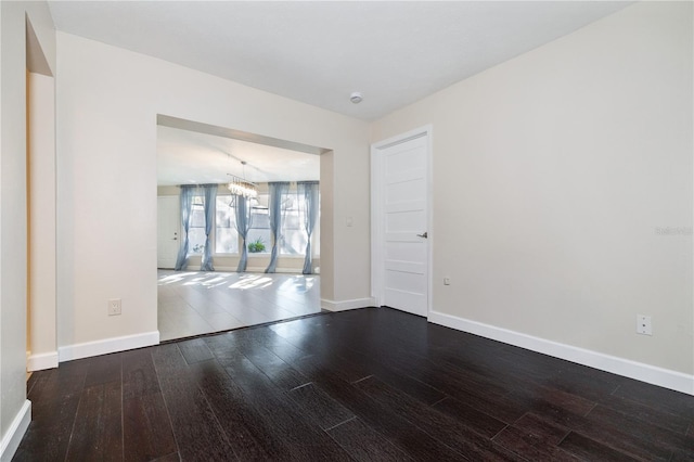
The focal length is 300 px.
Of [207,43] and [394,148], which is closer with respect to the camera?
[207,43]

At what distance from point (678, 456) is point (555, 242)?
1368 millimetres

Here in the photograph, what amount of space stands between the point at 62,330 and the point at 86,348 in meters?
0.21

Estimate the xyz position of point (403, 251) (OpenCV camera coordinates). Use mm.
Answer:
(697, 245, 3629)

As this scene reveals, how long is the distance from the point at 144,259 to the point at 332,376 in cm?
182

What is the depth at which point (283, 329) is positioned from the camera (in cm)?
290

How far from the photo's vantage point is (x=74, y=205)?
7.31 ft

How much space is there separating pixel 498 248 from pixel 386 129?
201 cm

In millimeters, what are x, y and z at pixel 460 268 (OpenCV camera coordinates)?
(1120, 370, 2932)

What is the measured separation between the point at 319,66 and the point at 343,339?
2.45m

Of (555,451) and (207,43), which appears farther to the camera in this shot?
(207,43)

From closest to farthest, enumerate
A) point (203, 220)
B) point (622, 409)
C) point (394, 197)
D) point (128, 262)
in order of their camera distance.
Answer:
point (622, 409), point (128, 262), point (394, 197), point (203, 220)

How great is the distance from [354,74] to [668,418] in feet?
10.3

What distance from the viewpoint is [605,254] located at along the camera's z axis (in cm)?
205

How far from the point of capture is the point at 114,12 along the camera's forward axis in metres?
2.03

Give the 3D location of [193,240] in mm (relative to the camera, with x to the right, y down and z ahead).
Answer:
(-4353, 262, 8414)

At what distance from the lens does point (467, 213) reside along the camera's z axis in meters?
2.88

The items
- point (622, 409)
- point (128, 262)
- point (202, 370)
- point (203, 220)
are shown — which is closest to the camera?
point (622, 409)

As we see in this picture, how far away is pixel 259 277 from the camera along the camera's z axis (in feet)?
22.8

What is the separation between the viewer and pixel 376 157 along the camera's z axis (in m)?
3.92

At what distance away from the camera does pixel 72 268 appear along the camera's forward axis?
2.21 m

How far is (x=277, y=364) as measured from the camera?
2105mm

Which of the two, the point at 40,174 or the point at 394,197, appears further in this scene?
the point at 394,197
